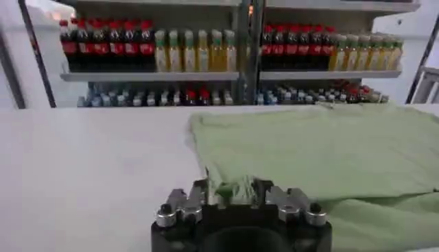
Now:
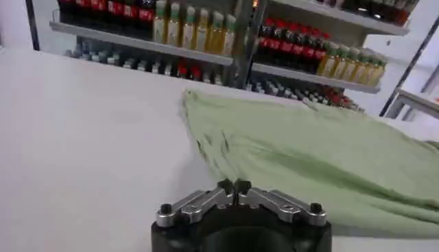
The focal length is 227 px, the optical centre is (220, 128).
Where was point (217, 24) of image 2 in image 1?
[216, 42]
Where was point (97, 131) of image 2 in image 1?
[102, 186]
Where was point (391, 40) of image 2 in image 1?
[402, 19]
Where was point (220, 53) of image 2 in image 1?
[225, 70]
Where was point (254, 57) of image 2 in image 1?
[260, 67]
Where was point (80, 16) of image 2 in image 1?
[86, 63]
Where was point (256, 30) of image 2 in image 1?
[257, 39]
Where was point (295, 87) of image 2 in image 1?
[309, 88]
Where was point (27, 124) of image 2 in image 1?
[29, 193]
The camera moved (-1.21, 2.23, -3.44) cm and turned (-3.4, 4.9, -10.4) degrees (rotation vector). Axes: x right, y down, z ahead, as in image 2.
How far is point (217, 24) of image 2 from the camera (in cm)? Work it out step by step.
Same point in image 1: (216, 42)
Lens distortion: small
Without the rotation = (216, 42) rotated by (3.4, -4.9, 10.4) degrees = (214, 25)
Parallax in x = 214 - 217 = -3 px, too small to triangulate
Depth by eye ≈ 117.4 cm
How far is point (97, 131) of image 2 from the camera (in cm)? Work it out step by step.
Same point in image 1: (102, 186)
Lens distortion: small
Without the rotation = (102, 186) rotated by (3.4, -4.9, 10.4) degrees = (70, 150)
Parallax in x = 70 - 97 = -27 px
Pixels from centre = 70 - 220 = -150 px
Depth = (focal length · move right - pixels from centre · move ahead) / parallax = (227 · (-1.21) - (-150) · (-3.44)) / (-27) = (-274.67 - 516) / (-27) = -790.67 / (-27) = 29.3 cm
